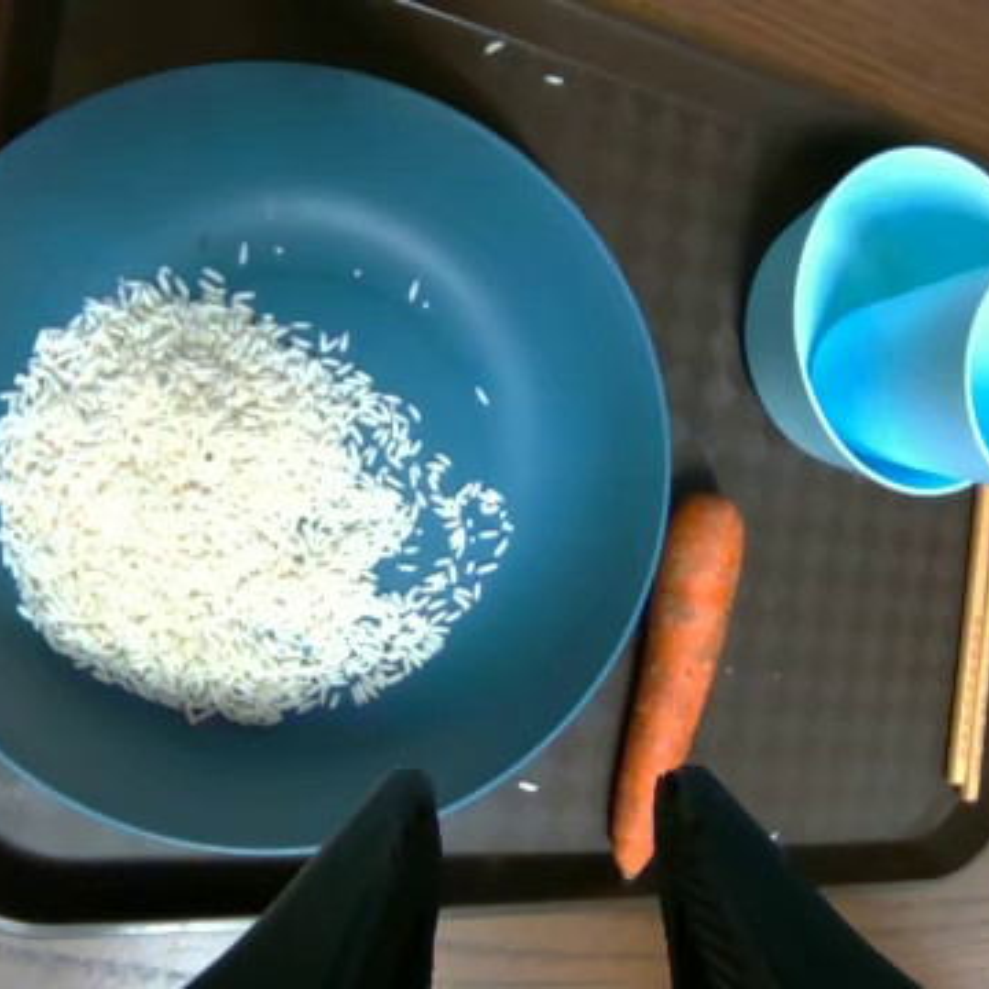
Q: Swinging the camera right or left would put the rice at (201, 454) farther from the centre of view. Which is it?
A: right
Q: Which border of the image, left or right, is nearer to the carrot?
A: right
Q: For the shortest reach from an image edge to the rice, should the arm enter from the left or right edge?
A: left
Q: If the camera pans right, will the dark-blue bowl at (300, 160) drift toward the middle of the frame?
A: no
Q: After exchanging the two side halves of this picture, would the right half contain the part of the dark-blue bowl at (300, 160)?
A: yes
